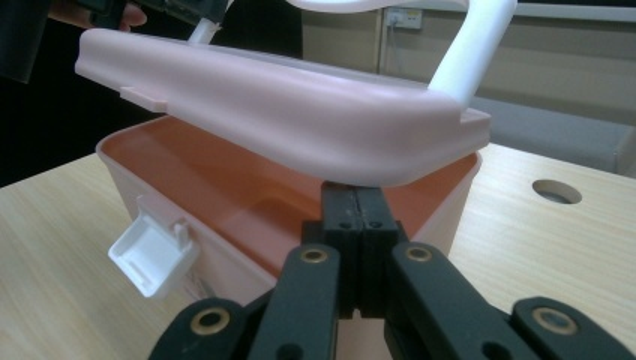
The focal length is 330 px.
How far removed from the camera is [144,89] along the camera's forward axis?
175 mm

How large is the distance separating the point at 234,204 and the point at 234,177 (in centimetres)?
3.0

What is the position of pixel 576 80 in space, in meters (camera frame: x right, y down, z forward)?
(1.020, -0.393, 1.272)

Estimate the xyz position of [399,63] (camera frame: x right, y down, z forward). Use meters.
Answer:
(0.407, -0.574, 1.606)

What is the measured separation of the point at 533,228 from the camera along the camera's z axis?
0.325 m

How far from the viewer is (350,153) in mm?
91

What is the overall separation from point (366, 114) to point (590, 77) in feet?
5.253

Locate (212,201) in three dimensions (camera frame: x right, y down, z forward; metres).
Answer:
(-0.102, 0.021, 0.315)

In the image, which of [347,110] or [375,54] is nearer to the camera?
[347,110]

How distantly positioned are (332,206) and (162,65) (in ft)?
0.414

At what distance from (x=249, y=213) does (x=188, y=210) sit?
0.067 m

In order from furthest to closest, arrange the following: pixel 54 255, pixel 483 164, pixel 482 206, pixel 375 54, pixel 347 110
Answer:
pixel 375 54
pixel 483 164
pixel 482 206
pixel 54 255
pixel 347 110

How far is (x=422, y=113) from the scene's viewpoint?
97 millimetres

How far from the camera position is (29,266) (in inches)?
11.54

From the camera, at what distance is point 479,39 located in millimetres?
158

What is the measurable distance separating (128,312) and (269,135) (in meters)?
0.231

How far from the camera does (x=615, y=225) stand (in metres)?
0.327

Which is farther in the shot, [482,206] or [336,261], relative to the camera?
[482,206]

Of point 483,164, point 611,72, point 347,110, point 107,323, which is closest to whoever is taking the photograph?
point 347,110

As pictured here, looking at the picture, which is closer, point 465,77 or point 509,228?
point 465,77

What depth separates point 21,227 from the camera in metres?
0.337

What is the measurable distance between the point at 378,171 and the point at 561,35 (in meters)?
1.566

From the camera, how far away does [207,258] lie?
0.546ft
